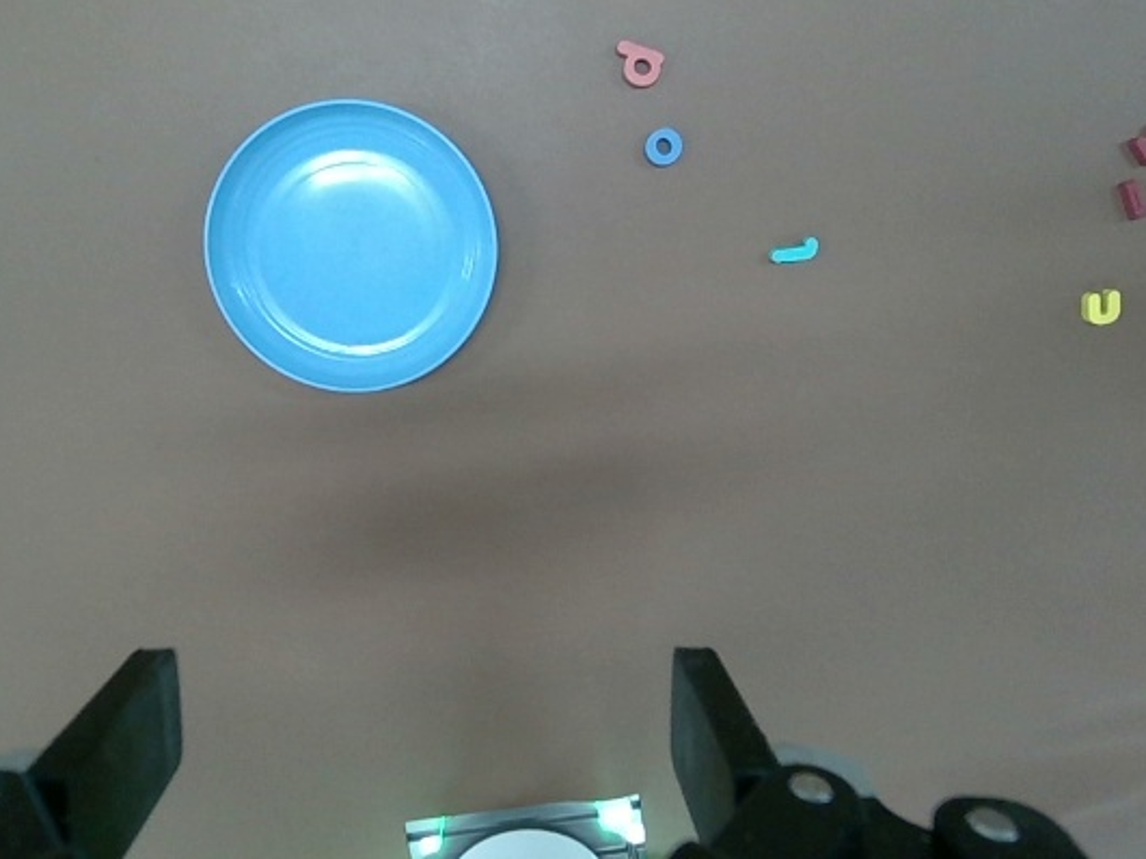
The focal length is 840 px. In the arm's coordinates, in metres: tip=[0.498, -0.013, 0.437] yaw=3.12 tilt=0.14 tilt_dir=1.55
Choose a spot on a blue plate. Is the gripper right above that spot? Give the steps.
Blue plate: pixel (352, 238)
Going straight down, the gripper lands at: (465, 298)
Gap right in the picture ≈ -0.077 m
Gap up in the picture ≈ 0.042 m
Picture right, in the arm's axes = (cos(yaw), sin(yaw)) = (cos(3.12), sin(3.12)) = (-1.000, 0.022)
Picture up, in the arm's axes = (-sin(yaw), cos(yaw)) = (-0.022, -1.000)
Move = gap right × picture right + gap up × picture up = -0.077 × (-1.000, 0.022) + 0.042 × (-0.022, -1.000) = (0.076, -0.044) m
Target = tip + move = (0.498, -0.013) + (0.076, -0.044) = (0.574, -0.057) m
Distance to move = √(0.076² + (-0.044)²) = 0.088 m
Lined up (within 0.02 m)? 0.088 ≥ 0.02, so no
